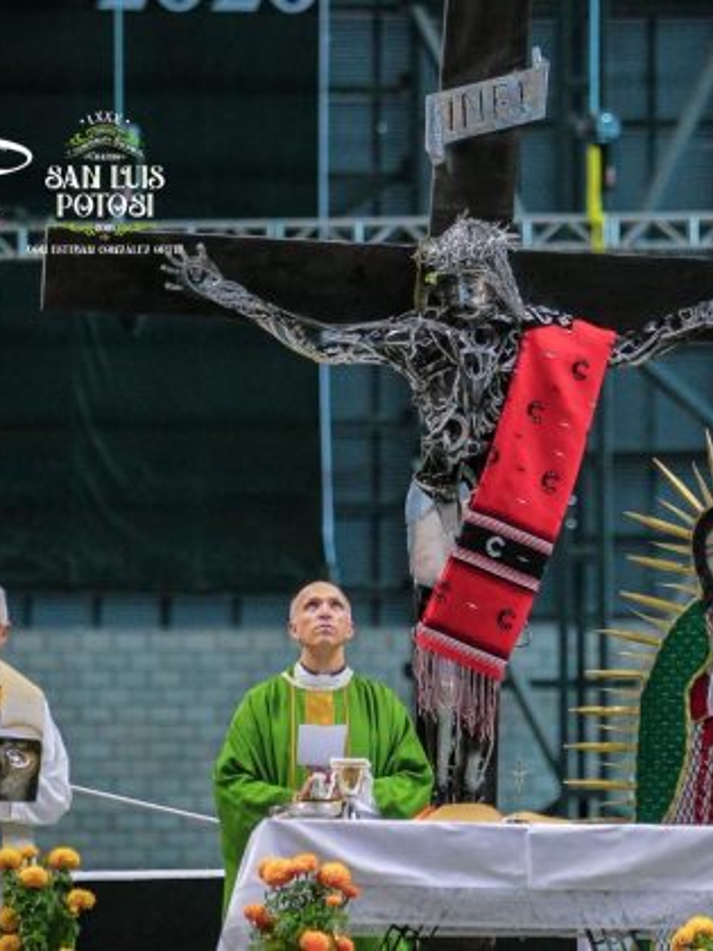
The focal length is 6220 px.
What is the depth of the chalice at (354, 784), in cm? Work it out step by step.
Endpoints: (349, 757), (355, 818)
Real size ~ 14.9 cm
Size in the image = sqrt((355 - 349)**2 + (818 - 757)**2) = 61 px
Distance = focal length * real size / size in the image = 6220 * 14.9 / 61 = 1519.3 cm
